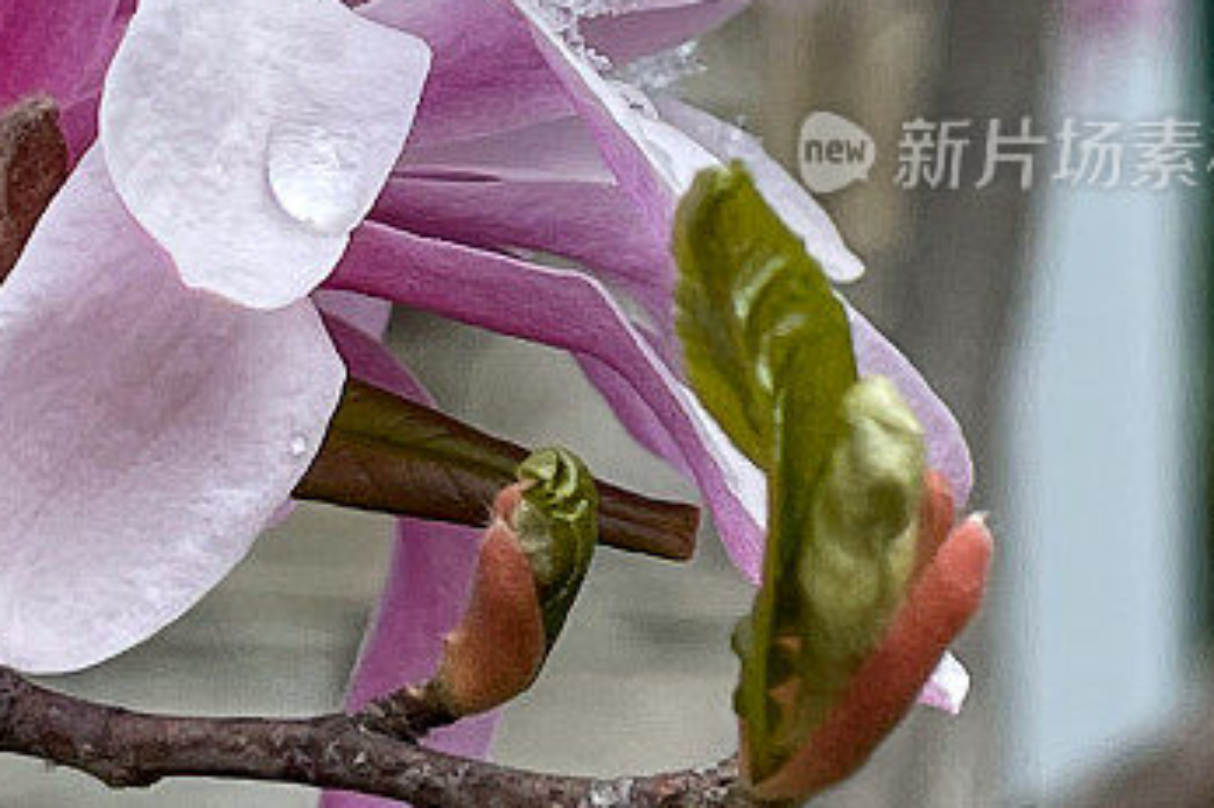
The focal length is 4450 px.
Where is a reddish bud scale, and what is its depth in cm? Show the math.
Location: (893, 662)
Opposite edges: (799, 799), (988, 522)
Size in the image = sqrt((988 - 799)^2 + (799 - 522)^2) = 335 px
Real size ≈ 2.0 cm
Distance = focal length * real size / size in the image = 4450 * 2.0 / 335 = 26.6 cm
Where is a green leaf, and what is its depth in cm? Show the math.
Location: (799, 452)
Opposite edges: (736, 166), (827, 711)
Size in the image = sqrt((827 - 736)^2 + (711 - 166)^2) = 553 px
Real size ≈ 3.2 cm
Distance = focal length * real size / size in the image = 4450 * 3.2 / 553 = 25.8 cm
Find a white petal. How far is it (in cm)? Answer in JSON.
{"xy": [110, 438], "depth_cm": 27.5}
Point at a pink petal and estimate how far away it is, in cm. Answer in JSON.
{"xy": [390, 666], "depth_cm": 32.4}
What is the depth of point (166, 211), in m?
0.269
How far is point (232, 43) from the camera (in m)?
0.277
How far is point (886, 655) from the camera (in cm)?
26.3
